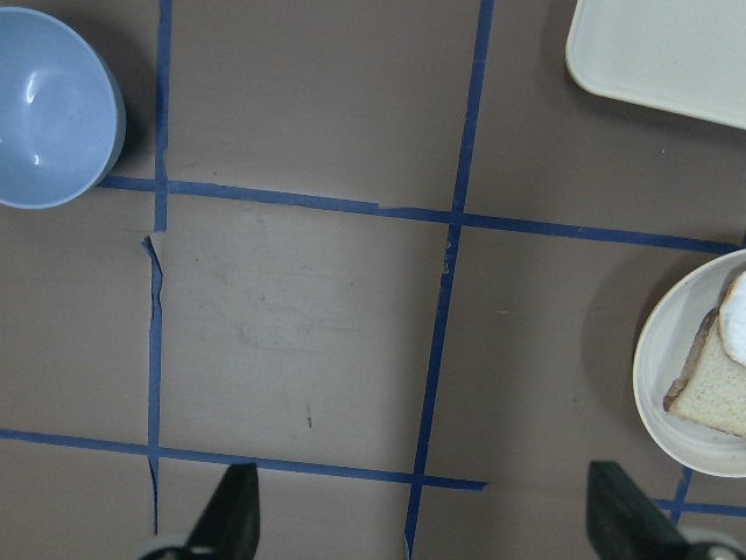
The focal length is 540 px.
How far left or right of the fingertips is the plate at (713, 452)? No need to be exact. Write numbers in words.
Twenty-eight centimetres to the right
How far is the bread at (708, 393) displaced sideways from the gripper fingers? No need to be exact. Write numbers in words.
Twenty-six centimetres to the right
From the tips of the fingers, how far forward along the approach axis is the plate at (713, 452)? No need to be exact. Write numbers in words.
Thirty centimetres
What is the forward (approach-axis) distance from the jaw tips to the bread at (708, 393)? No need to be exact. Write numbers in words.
Twenty-nine centimetres
